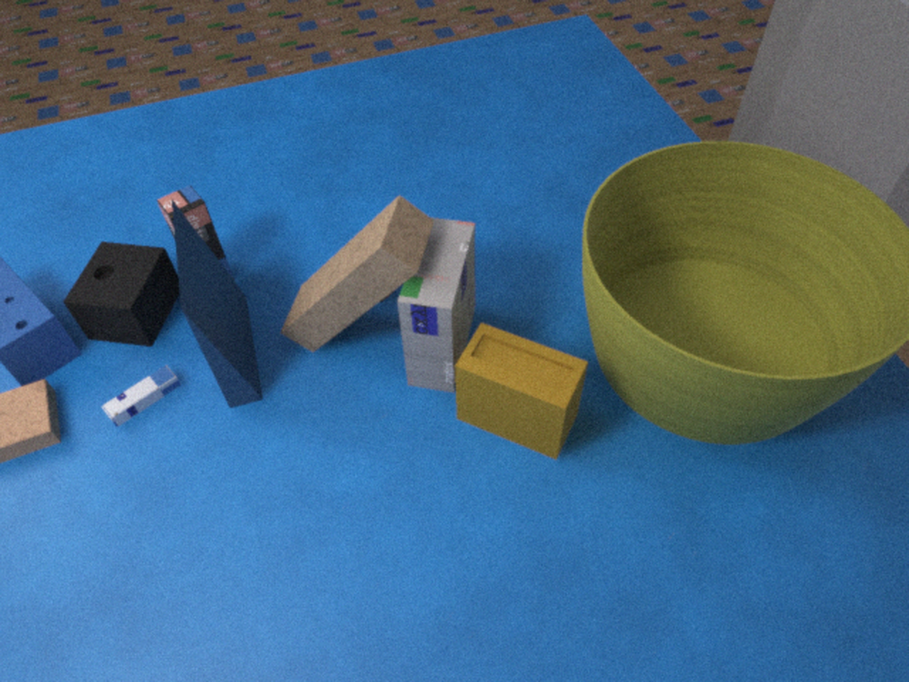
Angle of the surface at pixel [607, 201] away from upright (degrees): 6°
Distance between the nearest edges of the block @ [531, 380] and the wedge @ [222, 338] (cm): 14.5 cm
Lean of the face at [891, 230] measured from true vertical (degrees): 4°
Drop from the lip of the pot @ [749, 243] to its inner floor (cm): 10.4 cm
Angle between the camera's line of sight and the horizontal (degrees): 52°
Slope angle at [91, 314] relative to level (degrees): 90°
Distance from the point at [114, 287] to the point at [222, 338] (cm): 11.5 cm
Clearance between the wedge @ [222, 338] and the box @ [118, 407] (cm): 3.3 cm
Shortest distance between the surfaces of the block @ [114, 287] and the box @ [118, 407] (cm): 3.4 cm
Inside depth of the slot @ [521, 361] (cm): 0.4 cm
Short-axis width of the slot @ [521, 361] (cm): 2.0 cm
